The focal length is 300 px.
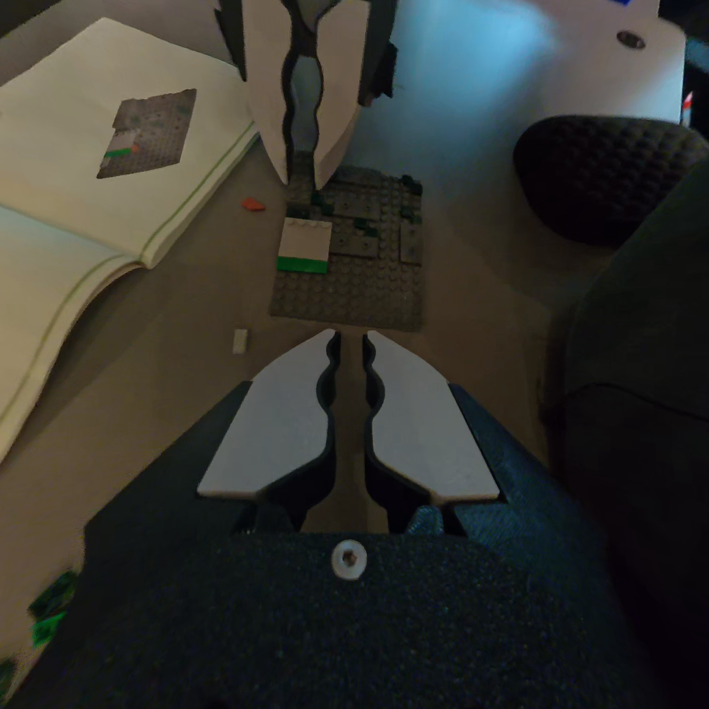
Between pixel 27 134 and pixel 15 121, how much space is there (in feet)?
0.053

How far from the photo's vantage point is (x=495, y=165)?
253 mm

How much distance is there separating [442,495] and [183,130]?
29.7 cm

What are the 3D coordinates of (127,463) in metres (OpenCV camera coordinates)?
(-0.116, 0.056, 0.152)

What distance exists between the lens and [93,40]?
248 mm

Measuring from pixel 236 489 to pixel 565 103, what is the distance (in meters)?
0.426

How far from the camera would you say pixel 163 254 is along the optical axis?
193mm

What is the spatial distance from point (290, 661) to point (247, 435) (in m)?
0.045

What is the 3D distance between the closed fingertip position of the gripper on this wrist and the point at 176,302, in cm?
11.7

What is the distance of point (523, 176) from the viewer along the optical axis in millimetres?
245

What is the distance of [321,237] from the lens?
0.203 m

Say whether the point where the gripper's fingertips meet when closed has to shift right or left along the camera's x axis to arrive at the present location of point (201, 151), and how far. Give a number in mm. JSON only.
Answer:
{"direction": "left", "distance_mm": 112}

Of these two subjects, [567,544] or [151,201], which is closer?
[567,544]

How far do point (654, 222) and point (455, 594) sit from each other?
21.7 cm

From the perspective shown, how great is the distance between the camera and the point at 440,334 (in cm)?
19.6

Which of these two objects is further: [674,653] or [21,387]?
[21,387]

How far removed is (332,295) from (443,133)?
0.626ft

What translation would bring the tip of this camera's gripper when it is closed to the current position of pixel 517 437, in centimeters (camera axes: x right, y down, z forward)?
(9.9, 5.9, 3.5)

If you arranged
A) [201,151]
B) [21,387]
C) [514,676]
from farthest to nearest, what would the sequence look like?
[201,151] > [21,387] > [514,676]

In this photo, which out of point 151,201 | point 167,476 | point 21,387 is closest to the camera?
point 167,476

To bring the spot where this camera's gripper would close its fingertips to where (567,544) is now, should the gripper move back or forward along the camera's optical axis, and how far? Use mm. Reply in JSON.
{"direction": "back", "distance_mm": 88}

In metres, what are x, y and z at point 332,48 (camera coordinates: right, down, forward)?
(-0.012, -0.168, 0.163)

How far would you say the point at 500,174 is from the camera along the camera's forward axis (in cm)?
25.1

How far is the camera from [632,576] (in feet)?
0.432

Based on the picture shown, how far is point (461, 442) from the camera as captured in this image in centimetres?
7.5

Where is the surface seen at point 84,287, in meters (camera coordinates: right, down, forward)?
(-0.142, -0.035, 0.156)

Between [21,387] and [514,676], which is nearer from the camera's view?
[514,676]
